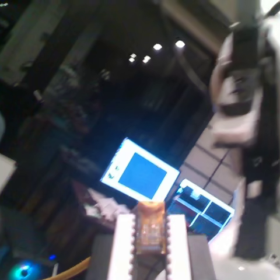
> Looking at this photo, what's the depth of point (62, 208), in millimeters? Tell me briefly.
Measured from the camera, point (62, 208) is 2260 millimeters away.
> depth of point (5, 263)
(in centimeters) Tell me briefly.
Measured from the camera, point (5, 263) is 160.9 centimeters away.
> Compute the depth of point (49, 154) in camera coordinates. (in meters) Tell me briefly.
Point (49, 154) is at a depth of 2.757 meters.
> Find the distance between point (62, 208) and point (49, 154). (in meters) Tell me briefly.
Point (62, 208) and point (49, 154) are 0.626 meters apart.
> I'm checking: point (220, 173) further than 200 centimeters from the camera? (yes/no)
Yes
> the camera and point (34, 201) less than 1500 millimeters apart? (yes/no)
No
